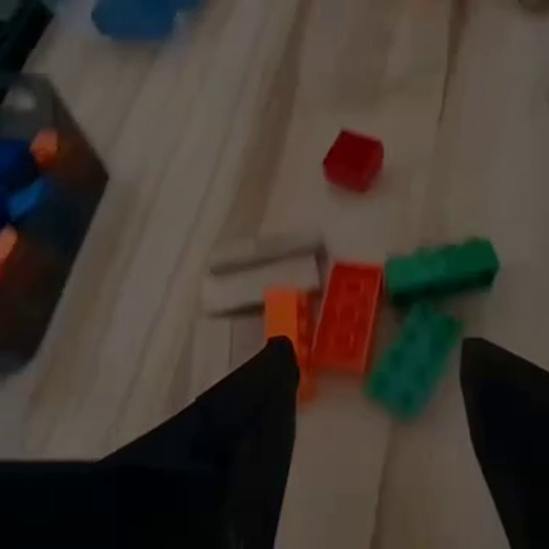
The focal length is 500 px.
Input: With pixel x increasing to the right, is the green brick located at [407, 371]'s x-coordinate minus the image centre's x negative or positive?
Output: Positive
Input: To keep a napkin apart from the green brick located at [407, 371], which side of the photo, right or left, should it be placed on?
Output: Left
